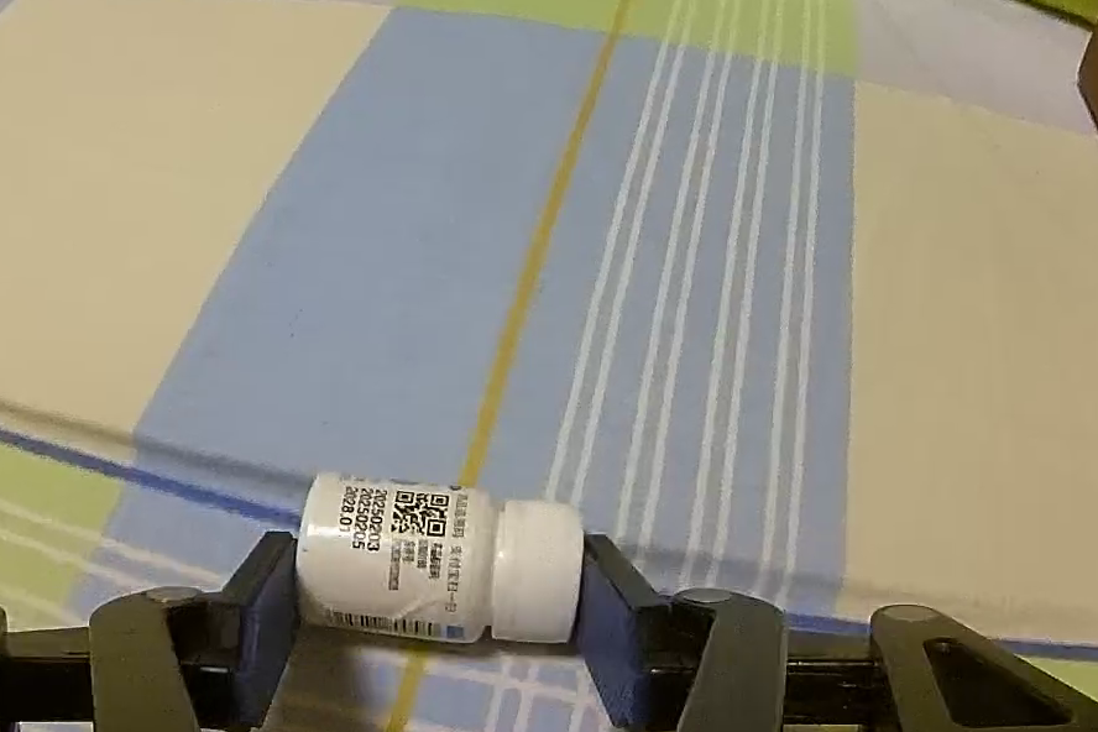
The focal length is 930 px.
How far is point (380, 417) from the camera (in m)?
0.192
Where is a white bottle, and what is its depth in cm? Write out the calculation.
Pixel: (392, 558)
Endpoints: (431, 638), (447, 487)
Size in the image = √((447 − 431)² + (638 − 487)²) = 152 px
Actual size ≈ 2.6 cm
Depth = focal length × actual size / size in the image = 930 × 2.6 / 152 = 15.9 cm
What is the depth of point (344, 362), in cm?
20.1
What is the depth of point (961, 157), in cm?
23.5
